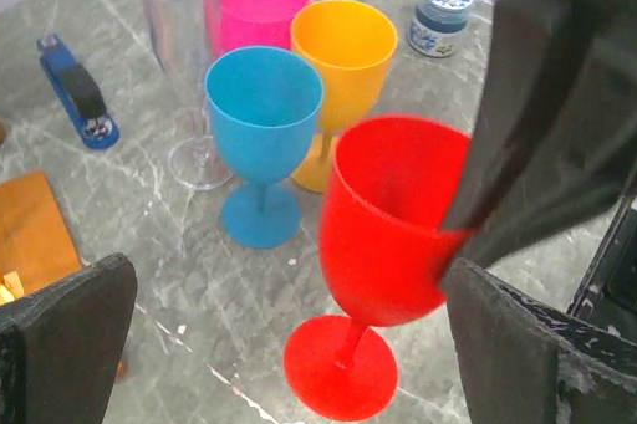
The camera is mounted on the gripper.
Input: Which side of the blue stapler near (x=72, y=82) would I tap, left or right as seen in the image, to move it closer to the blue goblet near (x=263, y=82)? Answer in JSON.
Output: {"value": "left"}
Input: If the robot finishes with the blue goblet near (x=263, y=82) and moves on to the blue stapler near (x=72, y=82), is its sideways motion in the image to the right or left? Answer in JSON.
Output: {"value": "left"}
